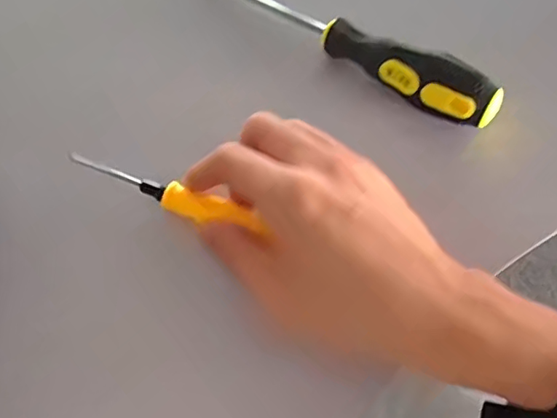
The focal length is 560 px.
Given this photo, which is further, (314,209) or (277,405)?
(277,405)

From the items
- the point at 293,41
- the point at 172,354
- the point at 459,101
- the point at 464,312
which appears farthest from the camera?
the point at 172,354

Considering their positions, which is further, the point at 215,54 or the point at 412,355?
the point at 215,54

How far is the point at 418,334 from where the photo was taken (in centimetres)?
23.4

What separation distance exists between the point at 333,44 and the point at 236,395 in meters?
0.278

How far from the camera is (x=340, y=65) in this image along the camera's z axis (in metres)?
0.340

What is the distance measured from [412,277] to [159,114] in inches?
7.25

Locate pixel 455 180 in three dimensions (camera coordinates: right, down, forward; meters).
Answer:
(0.218, -0.035, 0.685)

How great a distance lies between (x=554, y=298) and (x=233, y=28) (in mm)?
985

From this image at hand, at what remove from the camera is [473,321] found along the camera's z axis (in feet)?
0.751

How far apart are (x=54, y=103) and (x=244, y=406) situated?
0.268 metres

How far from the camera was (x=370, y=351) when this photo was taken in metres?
0.245

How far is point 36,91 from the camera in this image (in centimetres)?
32.2

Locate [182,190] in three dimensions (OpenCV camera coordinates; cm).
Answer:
(-4.9, -1.0, 29.0)

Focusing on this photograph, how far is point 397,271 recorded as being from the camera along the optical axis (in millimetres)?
231

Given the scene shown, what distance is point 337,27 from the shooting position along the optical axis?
327 mm

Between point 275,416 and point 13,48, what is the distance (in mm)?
320

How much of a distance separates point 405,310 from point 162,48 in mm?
224

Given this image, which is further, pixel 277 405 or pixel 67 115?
pixel 277 405

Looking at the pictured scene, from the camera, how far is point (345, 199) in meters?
0.235

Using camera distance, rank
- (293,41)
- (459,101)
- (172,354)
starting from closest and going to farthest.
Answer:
(459,101)
(293,41)
(172,354)

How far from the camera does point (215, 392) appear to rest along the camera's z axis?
445mm

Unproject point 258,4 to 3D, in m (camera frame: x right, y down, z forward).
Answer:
(-0.012, -0.131, 0.353)
